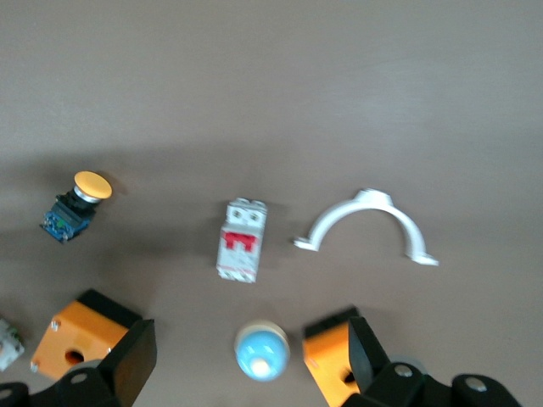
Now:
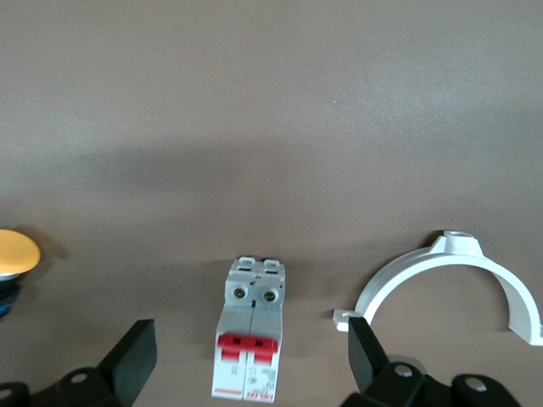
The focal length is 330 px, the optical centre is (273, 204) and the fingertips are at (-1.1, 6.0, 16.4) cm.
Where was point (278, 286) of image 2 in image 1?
[259, 211]
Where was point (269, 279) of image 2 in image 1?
[255, 208]
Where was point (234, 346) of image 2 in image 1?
[231, 237]
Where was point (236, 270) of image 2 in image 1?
[234, 203]
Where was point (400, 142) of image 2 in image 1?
[341, 132]
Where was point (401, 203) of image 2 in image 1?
[340, 169]
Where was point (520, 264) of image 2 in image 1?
[413, 211]
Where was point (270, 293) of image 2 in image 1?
[255, 215]
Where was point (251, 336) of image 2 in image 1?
[242, 234]
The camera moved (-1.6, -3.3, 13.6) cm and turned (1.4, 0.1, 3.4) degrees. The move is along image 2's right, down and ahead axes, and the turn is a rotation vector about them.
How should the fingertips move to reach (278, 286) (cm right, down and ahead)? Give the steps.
In image 1: (259, 211)
Lens distortion: small
Corrected for the turn = (259, 211) rotated by (-1.4, -0.1, -3.4) degrees = (259, 220)
Disparity in y = 220 − 286 = -66 px
Pixels from centre = 220 − 204 = 16 px
Depth = (focal length × move down − pixels from centre × move ahead) / disparity = (330 × (-3.3) − 16 × 13.6) / (-66) = (-1089 − 217.6) / (-66) = -1306.6 / (-66) = 19.8 cm
Right of the camera = (x − centre x) × depth / focal length = (278 − 273) × 19.8 / 330 = 0.3 cm
Down from the camera = (y − centre y) × depth / focal length = (286 − 204) × 19.8 / 330 = 4.9 cm
From the fingertips = (right, down, depth) − fingertips = (0.3, 4.9, 19.8) − (-1.1, 6.0, 16.4) = (1.4, -1.1, 3.4) cm
If I closed now, would that point be between the fingertips? no
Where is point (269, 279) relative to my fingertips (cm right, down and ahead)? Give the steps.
In image 1: (255, 208)
Lens distortion: small
Corrected for the turn = (255, 208) rotated by (-1.4, -0.1, -3.4) degrees = (255, 217)
Disparity in y = 217 − 279 = -62 px
Pixels from centre = 217 − 204 = 13 px
Depth = (focal length × move down − pixels from centre × move ahead) / disparity = (330 × (-3.3) − 13 × 13.6) / (-62) = (-1089 − 176.8) / (-62) = -1265.8 / (-62) = 20.4 cm
Right of the camera = (x − centre x) × depth / focal length = (269 − 273) × 20.4 / 330 = -0.2 cm
Down from the camera = (y − centre y) × depth / focal length = (279 − 204) × 20.4 / 330 = 4.6 cm
From the fingertips = (right, down, depth) − fingertips = (-0.2, 4.6, 20.4) − (-1.1, 6.0, 16.4) = (0.9, -1.4, 4.0) cm
If I closed now, would that point be between the fingertips? no
